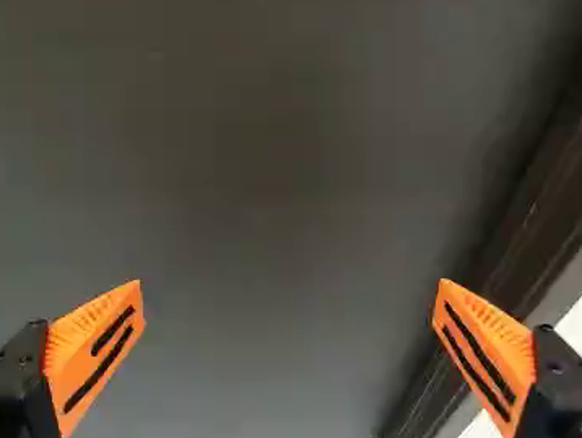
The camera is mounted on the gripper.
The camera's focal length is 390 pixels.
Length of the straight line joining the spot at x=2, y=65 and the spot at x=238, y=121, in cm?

19.7 cm

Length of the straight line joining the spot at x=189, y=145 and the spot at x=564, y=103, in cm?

33.4 cm

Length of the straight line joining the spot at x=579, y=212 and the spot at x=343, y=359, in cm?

42.5 cm

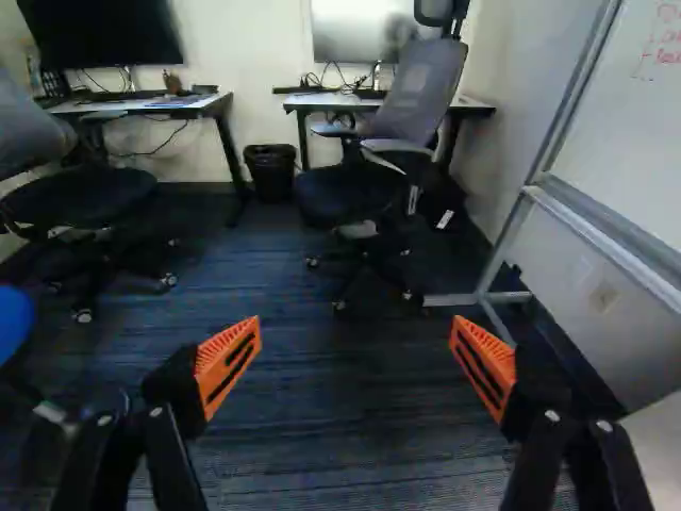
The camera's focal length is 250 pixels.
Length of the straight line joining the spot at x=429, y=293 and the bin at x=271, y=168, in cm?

147.6 cm

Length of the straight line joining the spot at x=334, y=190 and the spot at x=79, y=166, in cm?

130.1 cm

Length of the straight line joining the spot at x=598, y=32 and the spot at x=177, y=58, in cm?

205.4 cm

